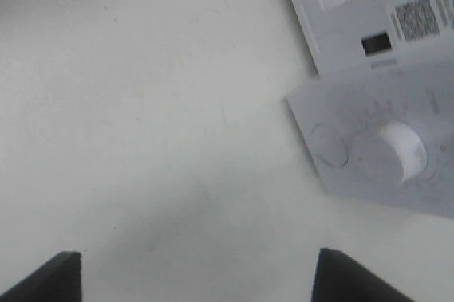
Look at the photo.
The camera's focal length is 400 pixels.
(1) Quick one: depth of the white knob (millimetres)? Tell me briefly.
Solution: The camera is separated from the white knob by 215 mm.
(2) Any idea how wide the white knob is (millimetres)? Tell me briefly.
Solution: The breadth of the white knob is about 37 mm.
